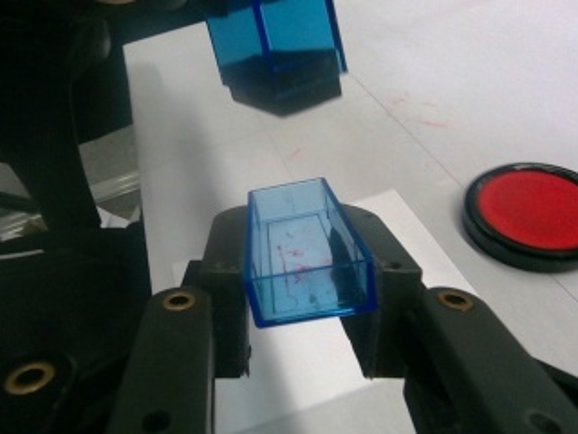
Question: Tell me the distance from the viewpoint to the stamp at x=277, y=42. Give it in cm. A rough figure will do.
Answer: approx. 10 cm

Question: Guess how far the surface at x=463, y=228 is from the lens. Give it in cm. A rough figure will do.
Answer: approx. 23 cm

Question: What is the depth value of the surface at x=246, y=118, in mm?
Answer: approx. 329 mm

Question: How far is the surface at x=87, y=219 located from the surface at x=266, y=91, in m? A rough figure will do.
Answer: approx. 0.43 m

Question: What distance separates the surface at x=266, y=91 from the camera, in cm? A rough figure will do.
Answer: approx. 10 cm

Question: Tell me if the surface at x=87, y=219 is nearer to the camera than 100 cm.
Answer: yes

